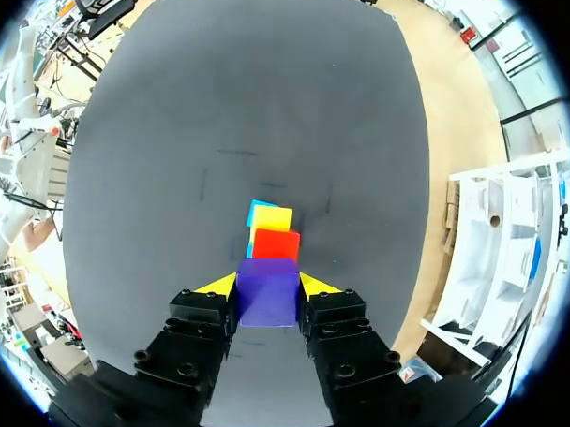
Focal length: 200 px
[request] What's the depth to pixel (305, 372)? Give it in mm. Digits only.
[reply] 255
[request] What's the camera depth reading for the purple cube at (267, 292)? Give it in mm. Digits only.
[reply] 85
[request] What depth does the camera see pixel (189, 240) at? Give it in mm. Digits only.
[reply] 235
